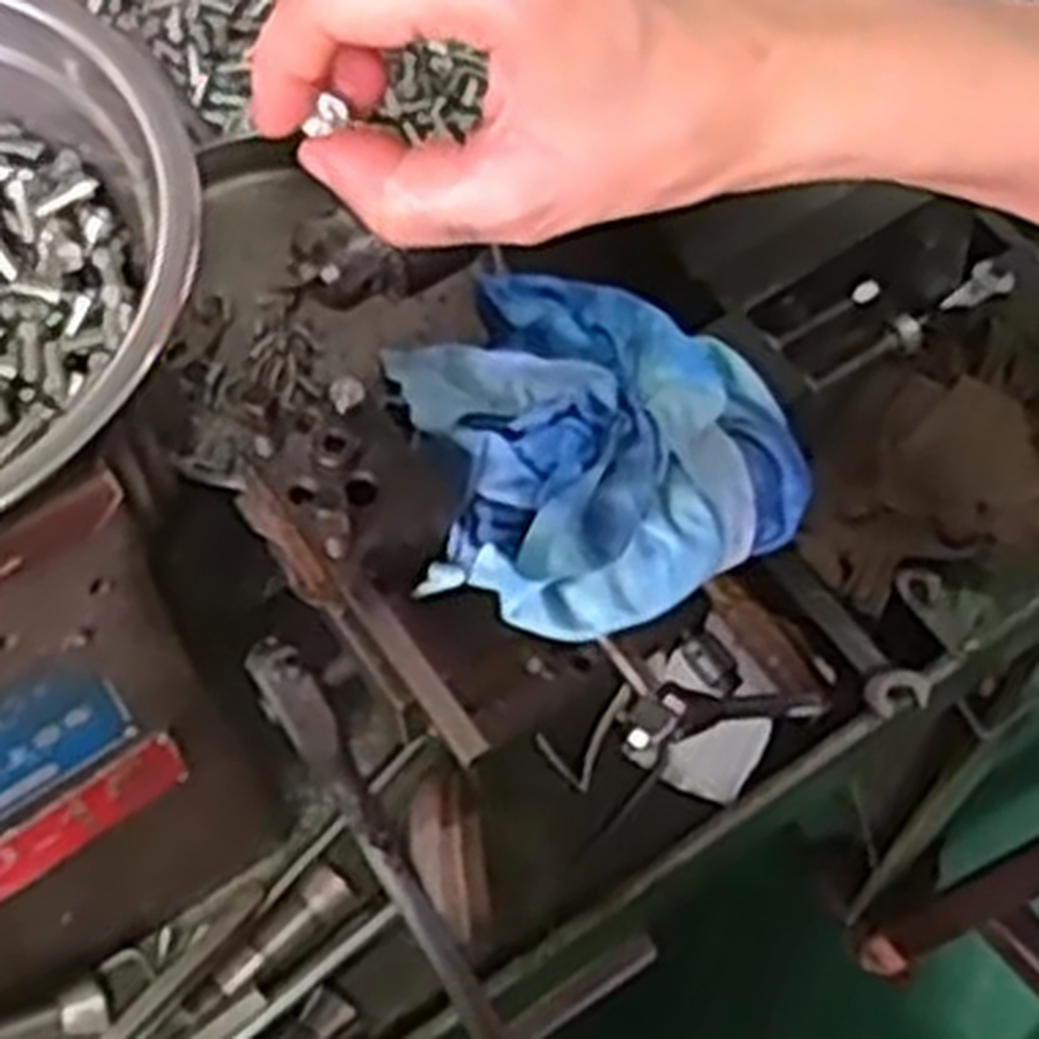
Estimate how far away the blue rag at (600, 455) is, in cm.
45.9
